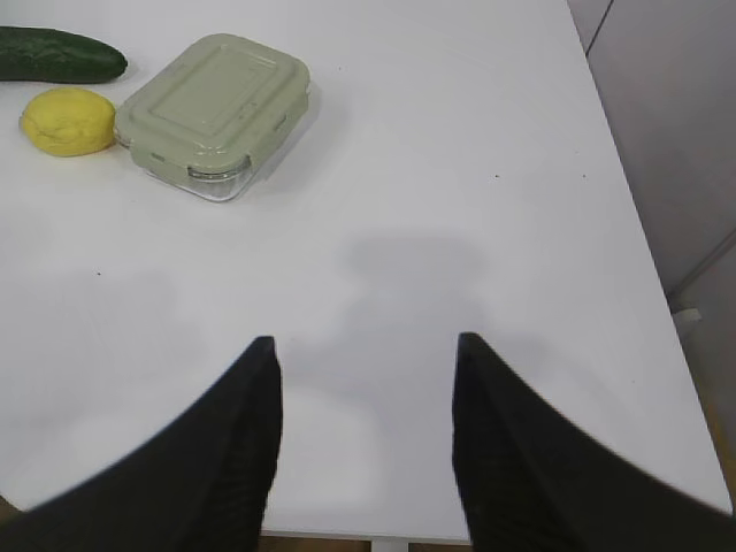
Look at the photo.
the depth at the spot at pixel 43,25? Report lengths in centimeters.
I'd say 53.3 centimetres.
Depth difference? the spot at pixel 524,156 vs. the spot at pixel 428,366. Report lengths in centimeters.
Just about 12.4 centimetres.
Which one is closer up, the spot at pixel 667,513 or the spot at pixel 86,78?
Looks like the spot at pixel 667,513.
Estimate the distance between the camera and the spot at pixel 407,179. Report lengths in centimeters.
It's roughly 46.4 centimetres from the lens.
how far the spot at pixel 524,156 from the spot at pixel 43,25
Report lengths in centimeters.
About 46.2 centimetres.
